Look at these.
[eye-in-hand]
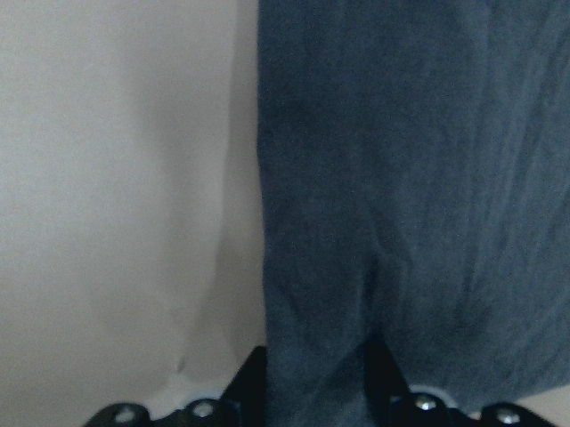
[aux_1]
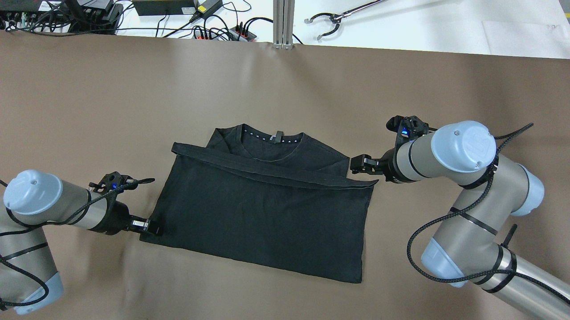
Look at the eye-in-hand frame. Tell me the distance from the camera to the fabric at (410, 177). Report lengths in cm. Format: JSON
{"answer_cm": 14.7}

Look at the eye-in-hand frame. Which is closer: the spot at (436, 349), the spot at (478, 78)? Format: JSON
{"answer": "spot at (478, 78)"}

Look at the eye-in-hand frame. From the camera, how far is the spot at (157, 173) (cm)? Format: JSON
{"answer_cm": 13.2}

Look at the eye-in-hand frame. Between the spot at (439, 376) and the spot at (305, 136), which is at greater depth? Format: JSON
{"answer": "spot at (439, 376)"}

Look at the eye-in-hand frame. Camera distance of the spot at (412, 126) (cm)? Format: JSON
{"answer_cm": 14.3}

